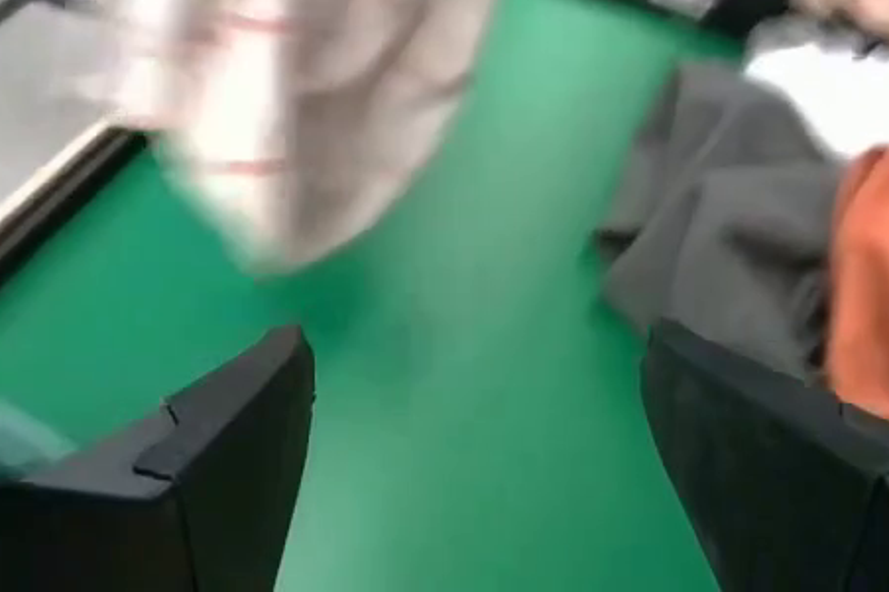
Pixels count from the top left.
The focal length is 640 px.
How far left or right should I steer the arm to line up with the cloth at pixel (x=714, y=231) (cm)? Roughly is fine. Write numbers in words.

right by fourteen centimetres

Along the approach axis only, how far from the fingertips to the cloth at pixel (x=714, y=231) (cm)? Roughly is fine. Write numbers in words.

twenty-one centimetres

